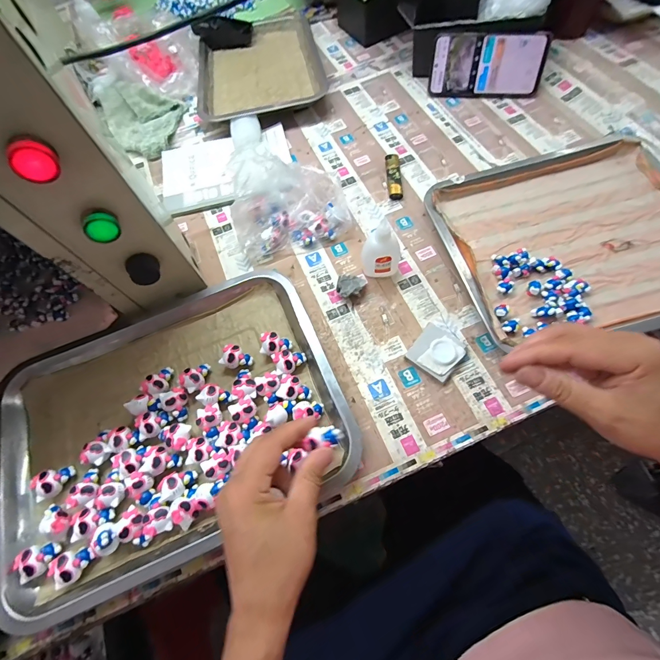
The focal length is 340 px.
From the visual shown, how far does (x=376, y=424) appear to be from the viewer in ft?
1.130

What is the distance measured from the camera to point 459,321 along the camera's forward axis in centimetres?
38.9

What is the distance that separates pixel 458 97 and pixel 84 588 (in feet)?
2.537

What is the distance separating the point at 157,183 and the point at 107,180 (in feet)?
0.922

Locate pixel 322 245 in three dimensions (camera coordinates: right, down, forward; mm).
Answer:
(-9, -112, 446)

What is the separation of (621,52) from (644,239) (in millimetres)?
323

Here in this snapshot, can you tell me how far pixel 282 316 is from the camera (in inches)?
15.90

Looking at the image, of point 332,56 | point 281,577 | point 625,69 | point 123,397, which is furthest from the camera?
point 332,56

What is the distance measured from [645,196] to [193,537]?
64.6 centimetres

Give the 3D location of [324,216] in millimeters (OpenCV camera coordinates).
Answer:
(-7, -148, 439)

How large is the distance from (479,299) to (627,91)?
15.52 inches

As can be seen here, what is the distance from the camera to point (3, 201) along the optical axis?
0.835ft

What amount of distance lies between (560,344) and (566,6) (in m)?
0.581

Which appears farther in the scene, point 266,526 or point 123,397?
point 123,397

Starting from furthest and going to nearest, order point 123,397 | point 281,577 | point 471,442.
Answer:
point 123,397 → point 471,442 → point 281,577

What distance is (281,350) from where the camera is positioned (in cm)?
36.9

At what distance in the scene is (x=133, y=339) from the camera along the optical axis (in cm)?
39.9

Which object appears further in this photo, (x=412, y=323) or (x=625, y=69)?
(x=625, y=69)

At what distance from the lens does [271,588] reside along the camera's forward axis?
0.209 meters

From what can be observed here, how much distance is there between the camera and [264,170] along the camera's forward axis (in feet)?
1.336

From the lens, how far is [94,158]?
10.16 inches

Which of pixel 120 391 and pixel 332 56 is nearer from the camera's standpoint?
pixel 120 391

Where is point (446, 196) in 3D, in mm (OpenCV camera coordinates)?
(154, -177, 447)
